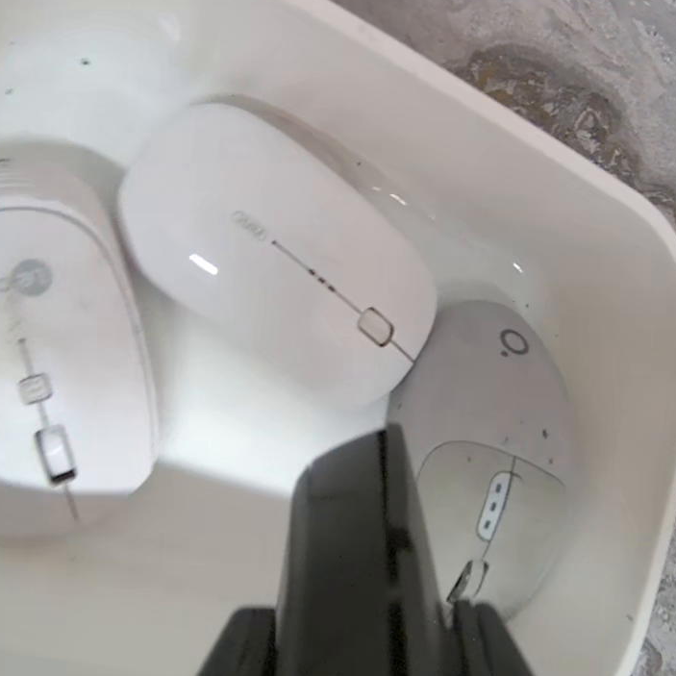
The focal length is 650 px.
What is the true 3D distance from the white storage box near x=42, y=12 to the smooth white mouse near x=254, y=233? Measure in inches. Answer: 3.3
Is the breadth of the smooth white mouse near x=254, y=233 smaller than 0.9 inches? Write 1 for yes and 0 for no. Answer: 0
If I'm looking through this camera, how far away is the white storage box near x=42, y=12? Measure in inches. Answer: 7.3
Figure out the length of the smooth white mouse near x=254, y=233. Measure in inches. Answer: 4.3
